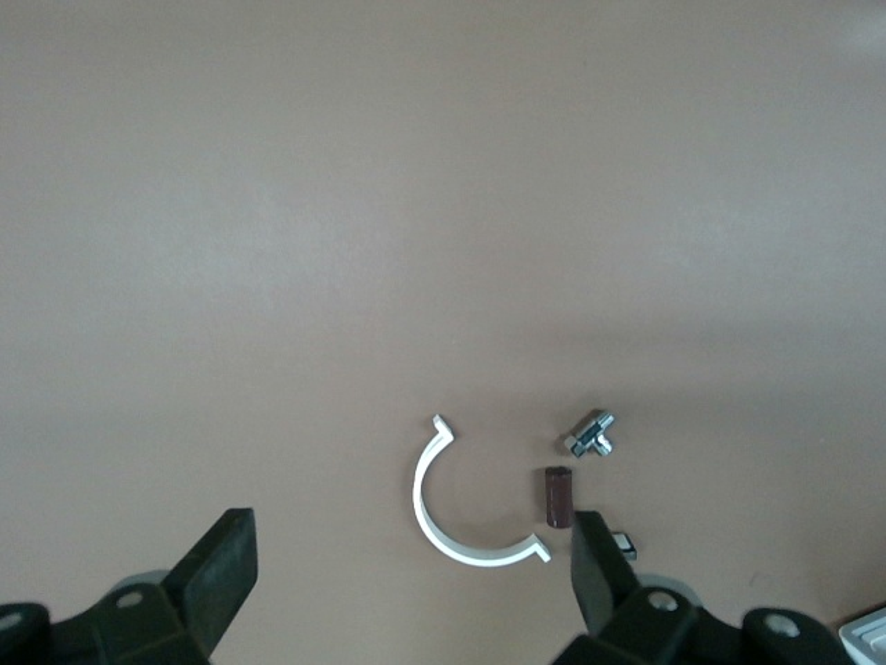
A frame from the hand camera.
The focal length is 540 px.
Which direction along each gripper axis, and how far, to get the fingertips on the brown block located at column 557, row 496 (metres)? In the gripper's frame, the offset from the fingertips to the brown block located at column 557, row 496 is 0.128m right, 0.143m down and 0.401m forward.
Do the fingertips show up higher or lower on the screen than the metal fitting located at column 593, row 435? The fingertips are lower in the photo.
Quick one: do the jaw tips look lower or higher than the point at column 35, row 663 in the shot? The jaw tips are higher in the shot.
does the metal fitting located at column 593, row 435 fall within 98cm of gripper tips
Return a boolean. true
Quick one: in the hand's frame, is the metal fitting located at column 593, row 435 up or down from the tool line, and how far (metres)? In the tool frame, the vertical correction needed to align with the metal fitting located at column 593, row 435 is 0.077m down.
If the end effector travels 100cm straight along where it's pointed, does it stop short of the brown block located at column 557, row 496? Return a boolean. false
